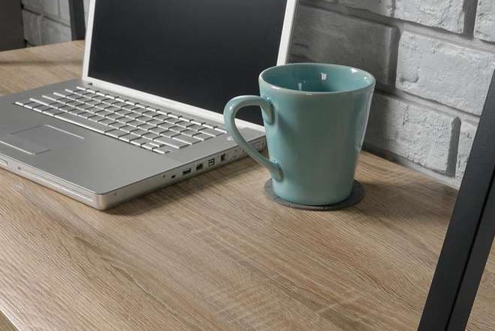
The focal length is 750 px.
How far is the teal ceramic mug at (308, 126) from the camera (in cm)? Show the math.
Endpoints: (223, 121), (368, 121)
Actual size ≈ 12.9 cm
Apparent size = 368 − 223 = 145 px
Depth = focal length × actual size ÷ apparent size = 750 × 12.9 ÷ 145 = 66.7 cm
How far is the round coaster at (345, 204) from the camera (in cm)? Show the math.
Endpoints: (264, 193), (364, 194)
Actual size ≈ 9.4 cm
Apparent size = √((364 − 264)² + (194 − 193)²) = 100 px
Depth = focal length × actual size ÷ apparent size = 750 × 9.4 ÷ 100 = 70.5 cm
